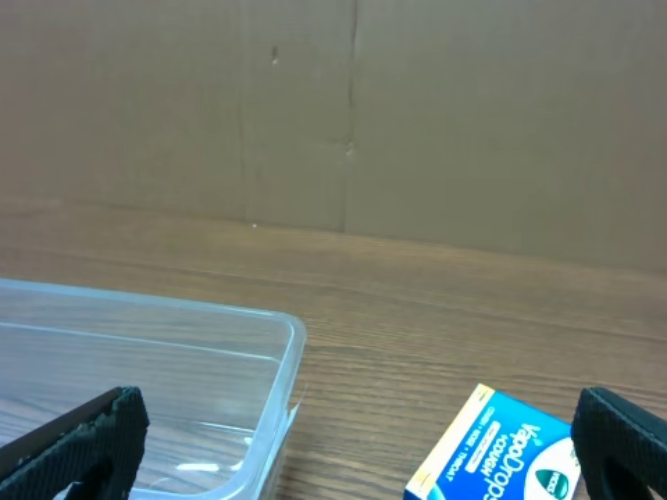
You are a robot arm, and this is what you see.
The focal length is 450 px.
Query: In the picture, would the blue lozenge box at column 503, row 456 be moved right or left to get to the container at column 25, row 346?
Result: Left
Query: With the container at column 25, row 346 as the fixed target, is the blue lozenge box at column 503, row 456 moved down or up in the image?
Result: Up
